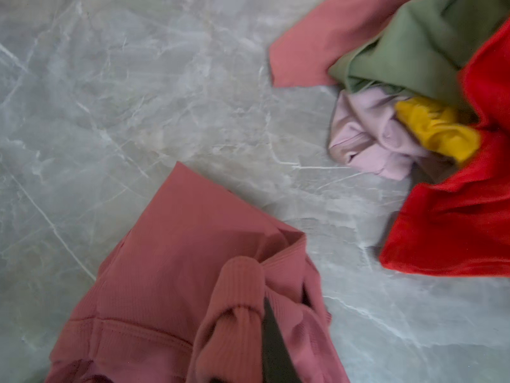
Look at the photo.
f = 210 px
Work out how far left or right the green cloth @ (411,49) is from the claw.
14.3 cm to the right
Work out how far left or right the lilac cloth @ (368,138) is from the claw.
12.2 cm to the right
Tell me the along-axis distance from the gripper's tips to the lilac cloth @ (368,138).
About 15.6 cm
